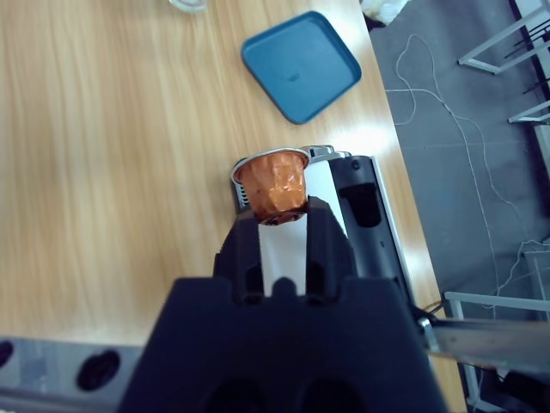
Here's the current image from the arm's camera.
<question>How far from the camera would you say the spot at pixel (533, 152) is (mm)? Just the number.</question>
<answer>2626</answer>
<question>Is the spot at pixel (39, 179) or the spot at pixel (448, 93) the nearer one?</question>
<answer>spot at pixel (39, 179)</answer>
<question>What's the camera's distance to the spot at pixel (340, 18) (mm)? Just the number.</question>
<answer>534</answer>
